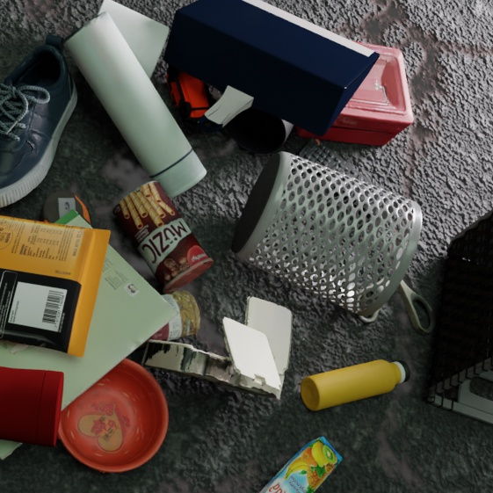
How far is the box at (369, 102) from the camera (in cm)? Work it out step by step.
Edges: (364, 43), (364, 144)
True size: about 14.4 cm
Size in pixels = 144 - 43 = 101 px
Focal length: about 810 px
Depth = focal length * true size / size in pixels = 810 * 14.4 / 101 = 115.5 cm
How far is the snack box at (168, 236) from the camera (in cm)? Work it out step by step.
Edges: (130, 192), (191, 282)
True size: about 13.2 cm
Size in pixels = sqrt((191 - 130)^2 + (282 - 192)^2) = 109 px
Depth = focal length * true size / size in pixels = 810 * 13.2 / 109 = 98.1 cm
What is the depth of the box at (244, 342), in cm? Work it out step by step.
Edges: (146, 345), (284, 378)
True size: about 15.5 cm
Size in pixels = sqrt((284 - 146)^2 + (378 - 345)^2) = 142 px
Depth = focal length * true size / size in pixels = 810 * 15.5 / 142 = 88.4 cm
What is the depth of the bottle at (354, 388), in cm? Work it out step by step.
Edges: (300, 396), (408, 369)
True size: about 13.9 cm
Size in pixels = sqrt((408 - 300)^2 + (396 - 369)^2) = 111 px
Depth = focal length * true size / size in pixels = 810 * 13.9 / 111 = 101.4 cm
